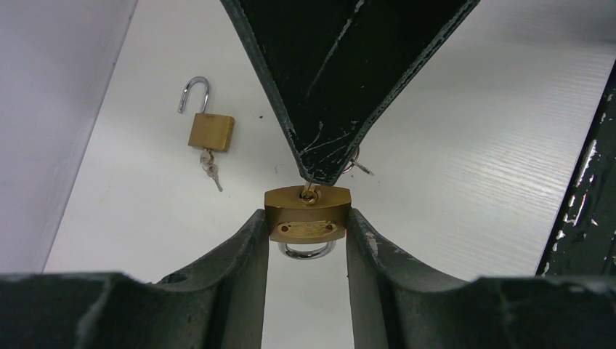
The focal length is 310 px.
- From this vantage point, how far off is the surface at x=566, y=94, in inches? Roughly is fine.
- About 12 in.
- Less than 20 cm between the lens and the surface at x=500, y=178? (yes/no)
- No.
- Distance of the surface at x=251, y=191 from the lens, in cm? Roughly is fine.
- About 43 cm.
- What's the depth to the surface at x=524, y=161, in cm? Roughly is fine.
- About 31 cm.
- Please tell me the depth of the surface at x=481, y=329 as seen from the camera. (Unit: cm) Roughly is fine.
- About 4 cm.
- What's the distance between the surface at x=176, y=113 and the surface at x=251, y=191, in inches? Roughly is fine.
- About 8 in.
